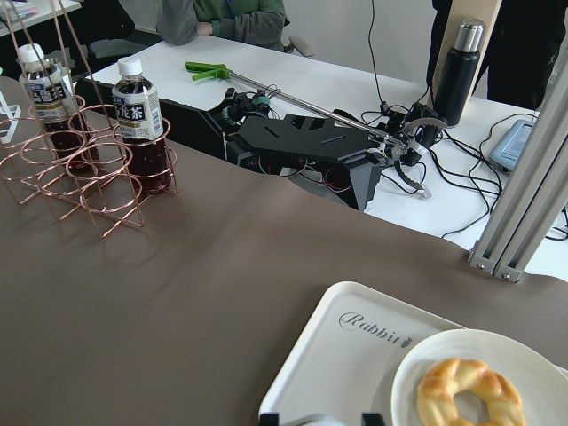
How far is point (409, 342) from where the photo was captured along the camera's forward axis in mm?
484

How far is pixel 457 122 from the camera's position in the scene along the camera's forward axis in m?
1.03

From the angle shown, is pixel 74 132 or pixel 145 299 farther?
pixel 74 132

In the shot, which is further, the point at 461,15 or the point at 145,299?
the point at 461,15

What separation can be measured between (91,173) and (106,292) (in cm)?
27.4

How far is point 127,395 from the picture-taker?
443mm

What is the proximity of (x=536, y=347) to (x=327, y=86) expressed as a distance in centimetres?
89.1

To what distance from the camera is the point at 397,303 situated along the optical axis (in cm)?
51.3

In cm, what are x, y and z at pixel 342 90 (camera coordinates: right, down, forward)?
(16.2, -34.2, 116.3)

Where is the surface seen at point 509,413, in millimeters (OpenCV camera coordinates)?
(217, 195, 395)

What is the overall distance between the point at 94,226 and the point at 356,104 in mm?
748

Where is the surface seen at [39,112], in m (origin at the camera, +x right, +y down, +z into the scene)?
(-0.382, -0.155, 0.638)

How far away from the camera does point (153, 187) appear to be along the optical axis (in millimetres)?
669

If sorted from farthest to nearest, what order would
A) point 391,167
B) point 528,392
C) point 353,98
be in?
1. point 353,98
2. point 391,167
3. point 528,392

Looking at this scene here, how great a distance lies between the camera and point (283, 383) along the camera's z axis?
1.468 feet

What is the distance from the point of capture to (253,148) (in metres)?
0.74

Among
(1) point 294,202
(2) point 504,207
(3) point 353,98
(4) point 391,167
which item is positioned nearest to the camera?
(2) point 504,207

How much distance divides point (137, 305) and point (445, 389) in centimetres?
37.3

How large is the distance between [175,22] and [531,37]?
3.747ft

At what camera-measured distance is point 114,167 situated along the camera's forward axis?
2.421 ft

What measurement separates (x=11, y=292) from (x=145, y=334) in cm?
20.3

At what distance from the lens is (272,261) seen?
57.8 centimetres

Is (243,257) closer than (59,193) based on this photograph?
Yes
